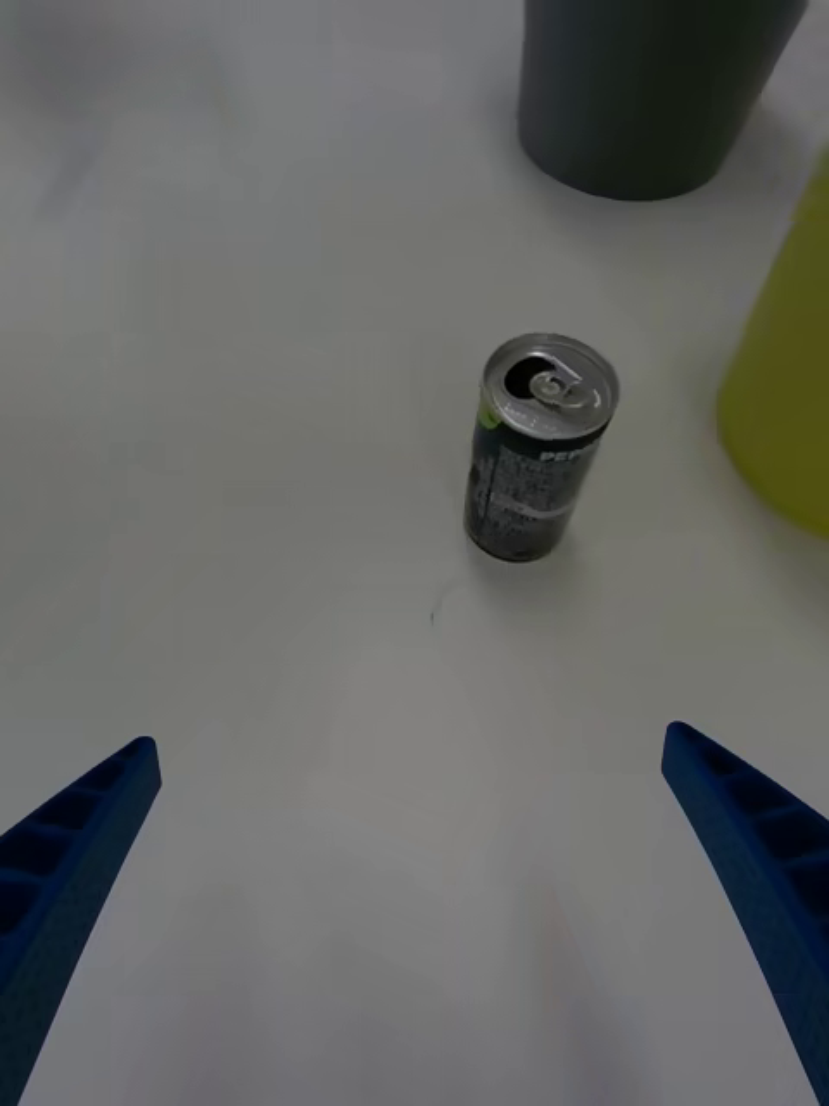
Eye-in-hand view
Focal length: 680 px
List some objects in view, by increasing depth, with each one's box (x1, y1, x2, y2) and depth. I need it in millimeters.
- black soda can: [465, 334, 620, 562]; 254 mm
- yellow-green container: [718, 150, 829, 536]; 319 mm
- dark gray bucket: [518, 0, 807, 200]; 414 mm

